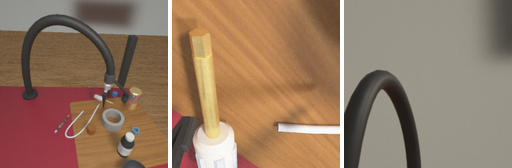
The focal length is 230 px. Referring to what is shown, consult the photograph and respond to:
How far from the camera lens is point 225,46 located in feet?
0.370

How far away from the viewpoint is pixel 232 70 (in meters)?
0.122

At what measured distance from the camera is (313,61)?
0.116m

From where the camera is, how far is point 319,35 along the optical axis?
0.348ft

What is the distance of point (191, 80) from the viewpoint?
12.8 cm

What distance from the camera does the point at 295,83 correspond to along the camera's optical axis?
0.413 feet

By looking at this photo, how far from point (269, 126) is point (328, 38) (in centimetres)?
7.0

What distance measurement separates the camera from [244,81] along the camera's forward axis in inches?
4.98

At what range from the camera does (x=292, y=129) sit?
14.4cm

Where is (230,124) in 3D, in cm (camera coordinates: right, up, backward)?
(-1.7, -2.6, -15.1)

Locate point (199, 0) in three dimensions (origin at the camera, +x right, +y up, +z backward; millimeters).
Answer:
(-24, 36, -98)

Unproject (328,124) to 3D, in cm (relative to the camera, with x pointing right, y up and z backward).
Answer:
(4.7, -2.6, -14.7)

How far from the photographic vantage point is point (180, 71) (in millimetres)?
124
